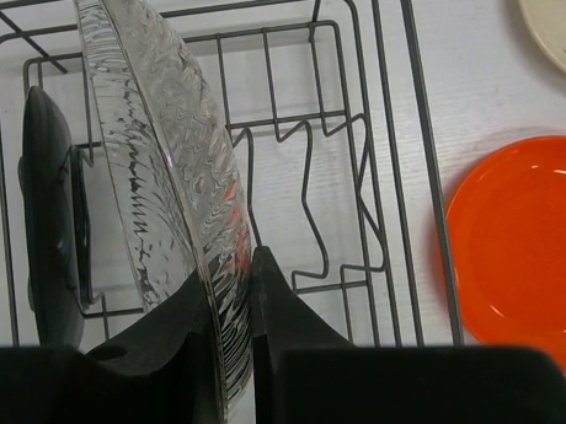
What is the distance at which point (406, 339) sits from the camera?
32.9cm

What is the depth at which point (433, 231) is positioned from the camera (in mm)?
331

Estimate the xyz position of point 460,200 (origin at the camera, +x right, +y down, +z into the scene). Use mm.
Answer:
(115, -7, 320)

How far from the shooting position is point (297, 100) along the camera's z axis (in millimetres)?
333

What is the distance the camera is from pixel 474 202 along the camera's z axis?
12.70 inches

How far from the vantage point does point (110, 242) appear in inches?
12.85

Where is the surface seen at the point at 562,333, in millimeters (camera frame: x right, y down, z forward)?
(182, 79, 326)

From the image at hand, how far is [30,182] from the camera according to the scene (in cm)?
19.0

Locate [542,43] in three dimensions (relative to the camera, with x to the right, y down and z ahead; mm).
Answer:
(170, -111, 323)

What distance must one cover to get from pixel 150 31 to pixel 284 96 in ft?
0.69

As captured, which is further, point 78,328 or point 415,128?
point 415,128

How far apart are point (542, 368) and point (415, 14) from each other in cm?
34.4

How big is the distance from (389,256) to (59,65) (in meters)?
0.26

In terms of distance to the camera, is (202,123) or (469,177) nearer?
(202,123)

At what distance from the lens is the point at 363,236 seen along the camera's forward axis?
329 millimetres

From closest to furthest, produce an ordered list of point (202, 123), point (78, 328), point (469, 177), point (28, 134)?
point (202, 123)
point (28, 134)
point (78, 328)
point (469, 177)

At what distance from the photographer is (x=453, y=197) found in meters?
0.32

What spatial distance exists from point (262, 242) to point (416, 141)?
0.12 m

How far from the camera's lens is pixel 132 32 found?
12.6 centimetres

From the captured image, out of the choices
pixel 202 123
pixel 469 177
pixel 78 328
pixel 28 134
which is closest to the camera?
pixel 202 123

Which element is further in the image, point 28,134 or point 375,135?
point 375,135

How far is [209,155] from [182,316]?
50 millimetres

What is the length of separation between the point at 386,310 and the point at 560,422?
30.6 centimetres
